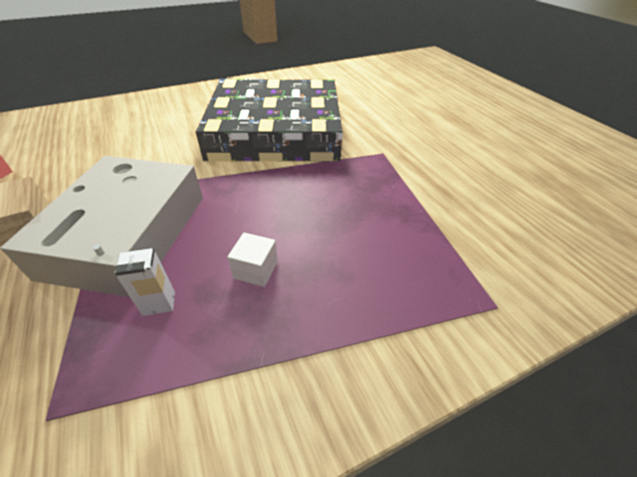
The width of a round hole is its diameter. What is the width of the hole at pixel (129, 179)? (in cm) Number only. 1.6
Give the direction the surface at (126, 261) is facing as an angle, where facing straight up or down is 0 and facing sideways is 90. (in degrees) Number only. 0
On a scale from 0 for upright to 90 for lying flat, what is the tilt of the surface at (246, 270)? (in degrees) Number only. 0
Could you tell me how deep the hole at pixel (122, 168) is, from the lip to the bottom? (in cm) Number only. 0.8
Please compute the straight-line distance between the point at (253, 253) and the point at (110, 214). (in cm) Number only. 15.9
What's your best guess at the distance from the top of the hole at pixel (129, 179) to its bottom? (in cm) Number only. 0.3
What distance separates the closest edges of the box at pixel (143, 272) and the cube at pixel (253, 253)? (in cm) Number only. 6.0
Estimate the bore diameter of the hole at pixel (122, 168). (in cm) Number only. 2.2
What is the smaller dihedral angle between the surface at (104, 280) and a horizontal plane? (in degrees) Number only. 90
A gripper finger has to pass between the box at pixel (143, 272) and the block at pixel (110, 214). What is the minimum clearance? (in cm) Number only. 0.7
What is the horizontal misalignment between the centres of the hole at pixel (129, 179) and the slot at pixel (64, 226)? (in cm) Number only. 8.8
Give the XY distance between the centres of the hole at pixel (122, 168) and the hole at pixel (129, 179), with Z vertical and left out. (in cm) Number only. 2.9
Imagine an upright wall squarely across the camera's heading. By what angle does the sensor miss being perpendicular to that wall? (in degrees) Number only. 45
